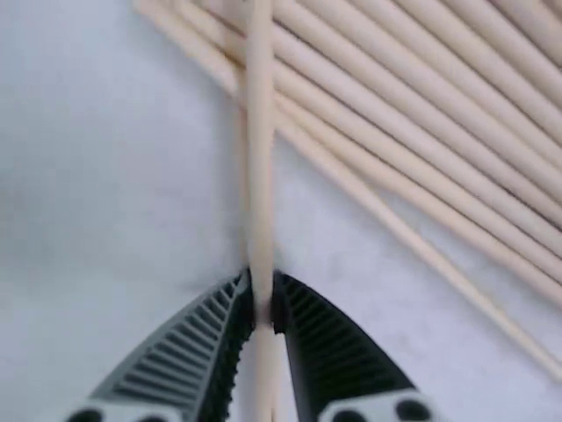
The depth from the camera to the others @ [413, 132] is 12.0 centimeters.
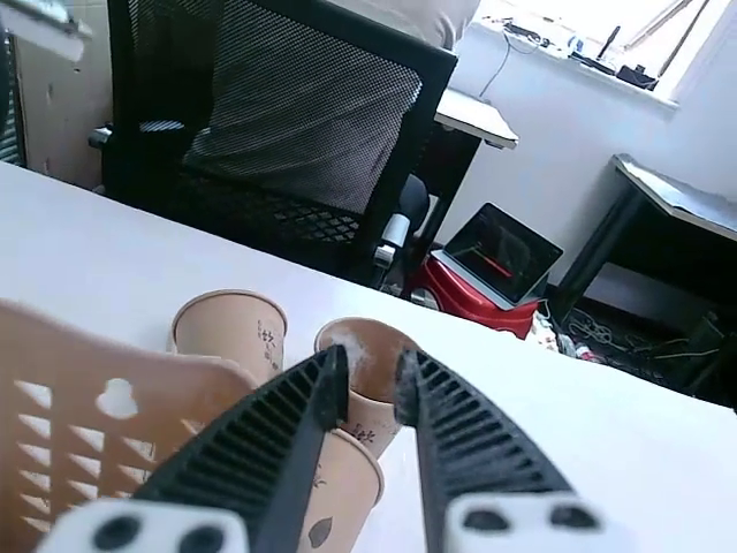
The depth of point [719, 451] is 50.0 centimeters.
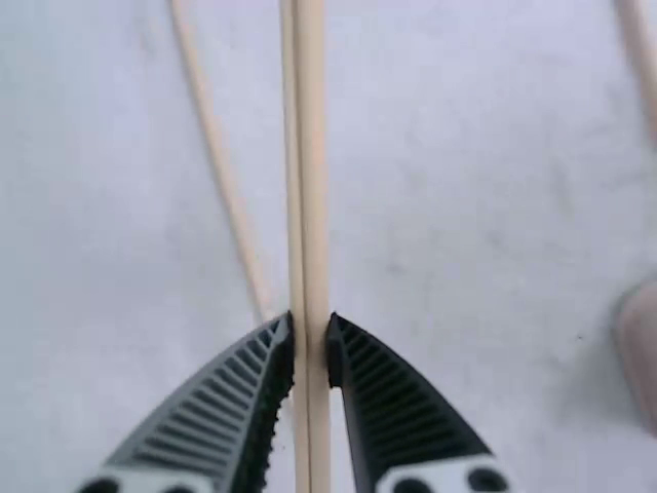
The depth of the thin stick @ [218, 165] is 20.0 centimeters.
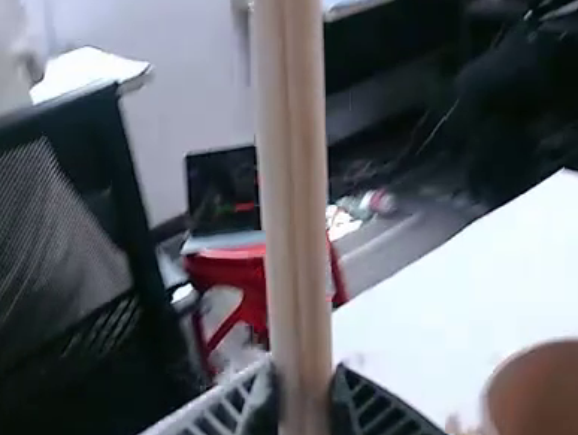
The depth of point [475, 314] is 55.0 centimeters.
